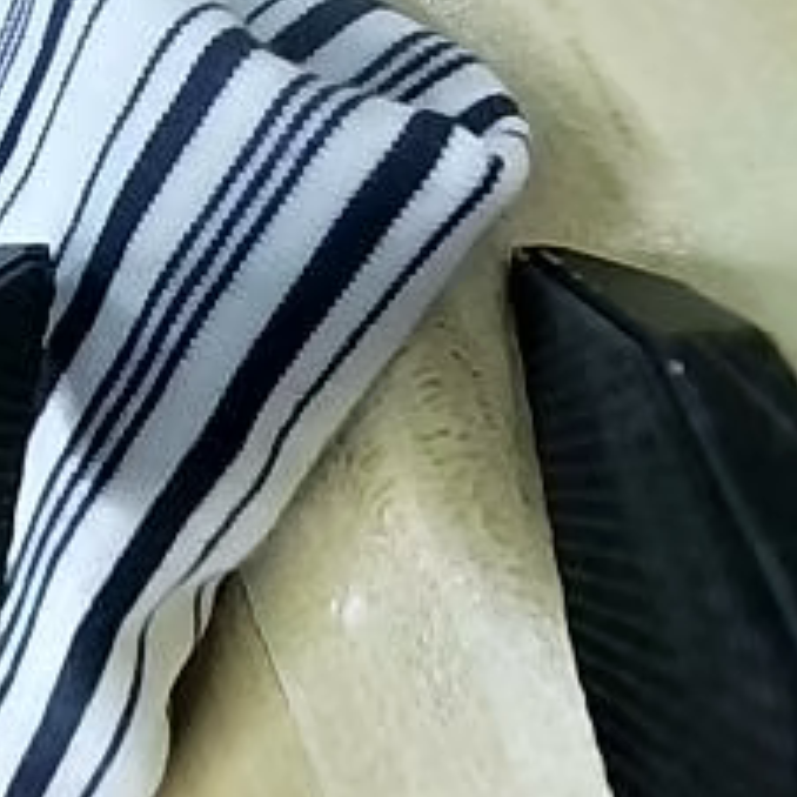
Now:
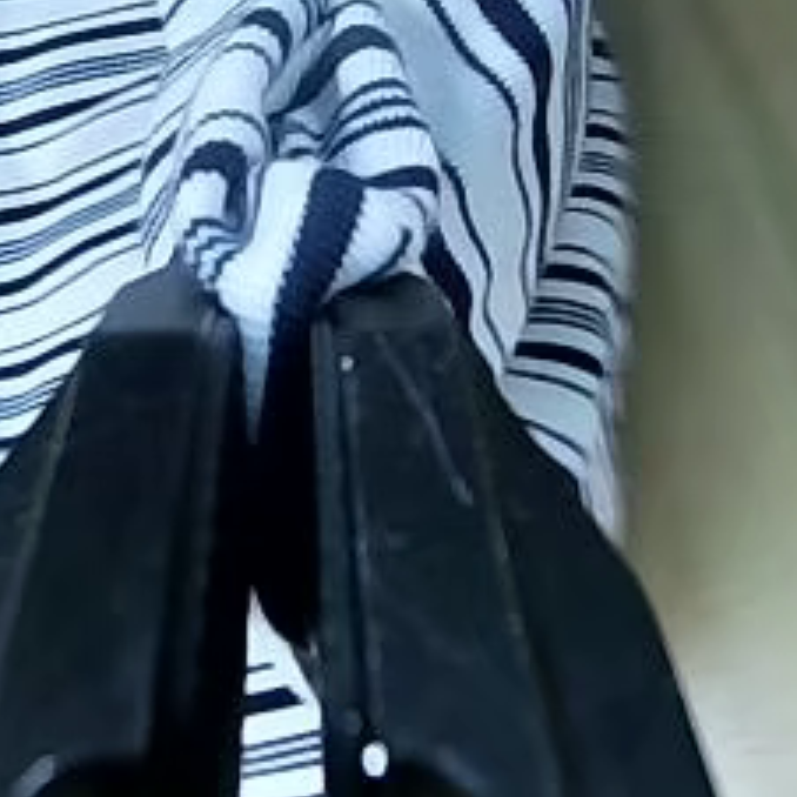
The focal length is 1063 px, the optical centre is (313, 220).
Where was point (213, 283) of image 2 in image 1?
moved
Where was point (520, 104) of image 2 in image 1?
moved
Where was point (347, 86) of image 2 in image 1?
moved
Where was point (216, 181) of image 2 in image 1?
moved
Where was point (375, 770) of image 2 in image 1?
on the gripper
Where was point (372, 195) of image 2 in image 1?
moved
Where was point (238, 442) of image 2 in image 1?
on the gripper
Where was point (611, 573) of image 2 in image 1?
on the gripper
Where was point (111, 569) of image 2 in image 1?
on the gripper
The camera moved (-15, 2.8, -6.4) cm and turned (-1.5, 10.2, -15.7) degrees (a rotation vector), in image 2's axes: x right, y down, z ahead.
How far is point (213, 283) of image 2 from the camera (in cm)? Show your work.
In image 1: it moved, so can't triangulate
Depth ~ 8.3 cm
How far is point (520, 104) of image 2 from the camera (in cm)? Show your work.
In image 1: it moved, so can't triangulate
Depth ~ 12.9 cm
